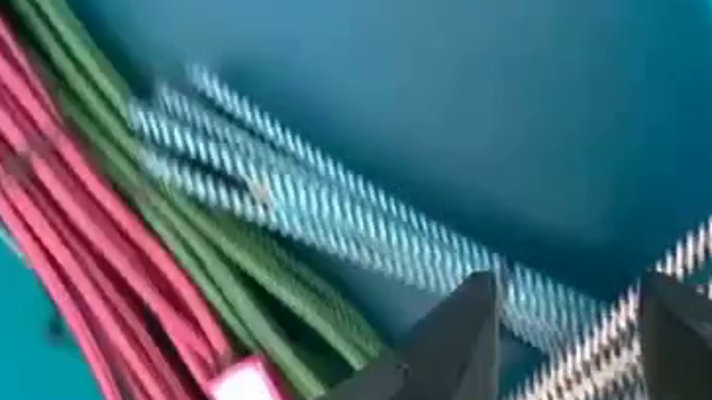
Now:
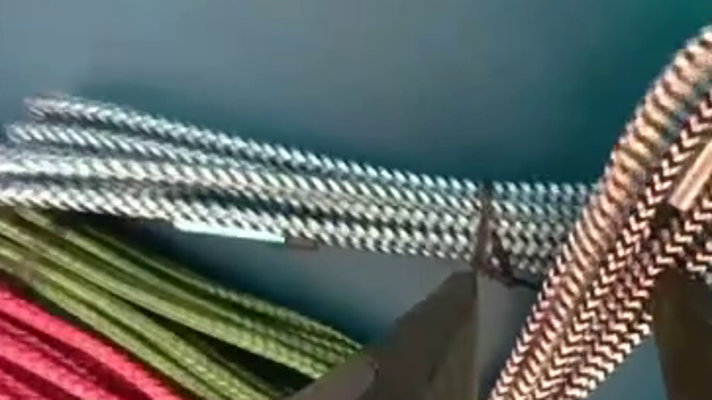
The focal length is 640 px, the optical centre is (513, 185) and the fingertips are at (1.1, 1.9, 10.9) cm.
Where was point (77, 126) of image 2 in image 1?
[213, 109]
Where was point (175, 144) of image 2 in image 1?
[283, 153]
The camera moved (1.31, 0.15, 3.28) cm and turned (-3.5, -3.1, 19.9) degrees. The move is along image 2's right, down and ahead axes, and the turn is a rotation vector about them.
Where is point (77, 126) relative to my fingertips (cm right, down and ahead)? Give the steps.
In image 1: (213, 109)
Lens distortion: small
With the camera's turn undone = (213, 109) rotated by (3.5, 3.1, -19.9) degrees = (238, 171)
Disparity in x = 238 - 77 = 161 px
Pixels from centre = 238 - 513 = -275 px
Depth = (focal length * move right - pixels from centre * move ahead) / disparity = (640 * 1.31 - (-275) * 3.28) / 161 = (838.4 - (-902)) / 161 = 1740.4 / 161 = 10.8 cm
Right of the camera = (x - centre x) * depth / focal length = (77 - 513) * 10.8 / 640 = -7.4 cm
Down from the camera = (y - centre y) * depth / focal length = (126 - 185) * 10.8 / 640 = -1.0 cm
From the fingertips = (right, down, depth) - fingertips = (-7.4, -1.0, 10.8) - (1.1, 1.9, 10.9) = (-8.5, -2.9, -0.1) cm
If I closed now, would that point be between the fingertips? no
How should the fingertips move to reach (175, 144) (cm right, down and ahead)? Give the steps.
In image 1: (283, 153)
Lens distortion: small
With the camera's turn undone = (283, 153) rotated by (3.5, 3.1, -19.9) degrees = (317, 189)
Disparity in x = 317 - 175 = 142 px
Pixels from centre = 317 - 513 = -196 px
Depth = (focal length * move right - pixels from centre * move ahead) / disparity = (640 * 1.31 - (-196) * 3.28) / 142 = (838.4 - (-642.88)) / 142 = 1481.28 / 142 = 10.4 cm
Right of the camera = (x - centre x) * depth / focal length = (175 - 513) * 10.4 / 640 = -5.5 cm
Down from the camera = (y - centre y) * depth / focal length = (144 - 185) * 10.4 / 640 = -0.7 cm
From the fingertips = (right, down, depth) - fingertips = (-5.5, -0.7, 10.4) - (1.1, 1.9, 10.9) = (-6.6, -2.6, -0.5) cm
If I closed now, would that point be between the fingertips? no
